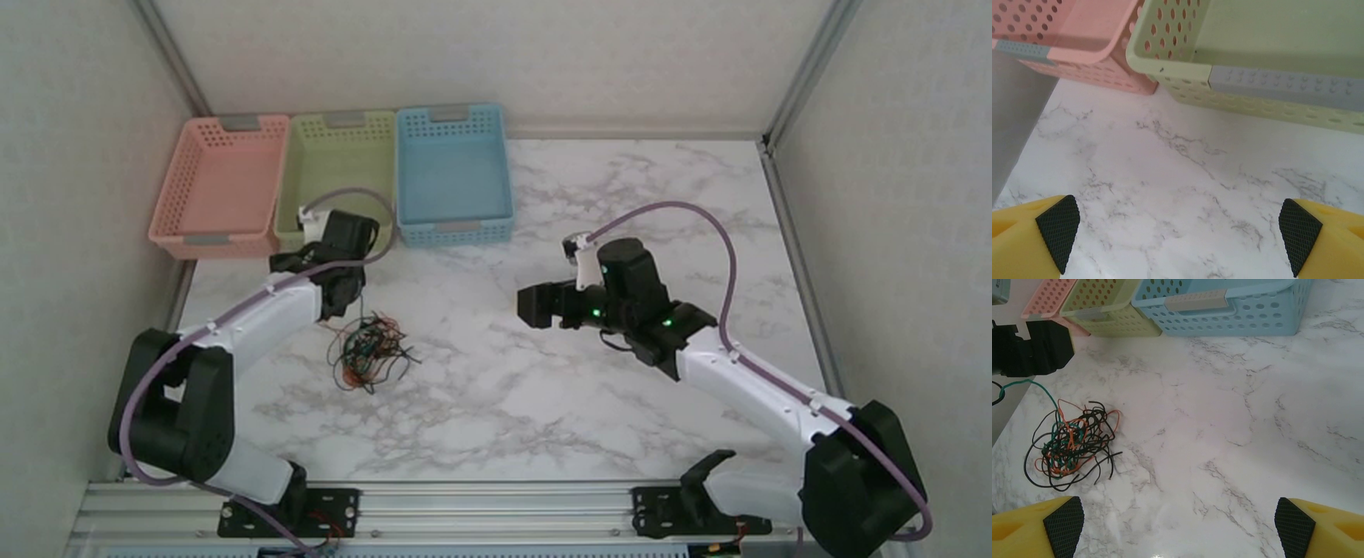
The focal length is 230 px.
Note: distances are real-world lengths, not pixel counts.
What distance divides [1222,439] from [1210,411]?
0.134ft

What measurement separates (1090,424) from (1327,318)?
0.34 meters

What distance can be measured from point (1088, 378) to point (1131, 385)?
0.425 ft

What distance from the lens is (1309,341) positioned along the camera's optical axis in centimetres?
25.2

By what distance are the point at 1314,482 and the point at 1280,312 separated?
0.556ft

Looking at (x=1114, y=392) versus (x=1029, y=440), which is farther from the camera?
(x=1029, y=440)

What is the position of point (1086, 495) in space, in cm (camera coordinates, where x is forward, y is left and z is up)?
(33.9, 13.6, -11.1)

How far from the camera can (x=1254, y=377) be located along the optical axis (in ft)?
0.89

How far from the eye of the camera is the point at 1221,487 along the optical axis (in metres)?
0.24

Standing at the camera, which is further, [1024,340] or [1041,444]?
[1041,444]

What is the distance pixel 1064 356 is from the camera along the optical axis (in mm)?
308

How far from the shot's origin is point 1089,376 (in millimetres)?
456

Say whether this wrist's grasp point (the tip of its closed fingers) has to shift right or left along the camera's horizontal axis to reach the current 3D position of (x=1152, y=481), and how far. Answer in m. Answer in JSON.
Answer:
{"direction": "left", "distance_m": 0.032}

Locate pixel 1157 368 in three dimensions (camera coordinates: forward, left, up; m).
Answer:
(0.362, 0.033, 0.081)

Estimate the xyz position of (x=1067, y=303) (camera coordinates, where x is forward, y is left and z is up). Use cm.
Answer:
(44.4, 21.5, 22.8)

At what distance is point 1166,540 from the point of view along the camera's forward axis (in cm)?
25.1

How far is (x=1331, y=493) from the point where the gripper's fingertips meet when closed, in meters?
0.17

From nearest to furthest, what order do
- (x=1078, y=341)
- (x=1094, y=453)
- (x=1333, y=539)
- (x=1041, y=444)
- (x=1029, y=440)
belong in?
(x=1333, y=539) → (x=1094, y=453) → (x=1041, y=444) → (x=1029, y=440) → (x=1078, y=341)

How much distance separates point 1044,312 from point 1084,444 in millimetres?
478

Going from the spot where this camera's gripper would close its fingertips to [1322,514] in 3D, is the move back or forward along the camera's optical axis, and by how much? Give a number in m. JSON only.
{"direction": "back", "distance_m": 0.020}

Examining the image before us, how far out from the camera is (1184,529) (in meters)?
0.25

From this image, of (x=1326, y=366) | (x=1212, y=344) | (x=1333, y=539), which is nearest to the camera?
(x=1333, y=539)

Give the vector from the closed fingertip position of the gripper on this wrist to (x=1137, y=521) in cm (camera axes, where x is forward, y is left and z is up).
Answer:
(18.6, 5.1, -8.8)

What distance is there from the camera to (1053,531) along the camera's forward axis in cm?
7.5

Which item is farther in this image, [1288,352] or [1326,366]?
[1288,352]

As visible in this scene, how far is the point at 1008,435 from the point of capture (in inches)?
21.38
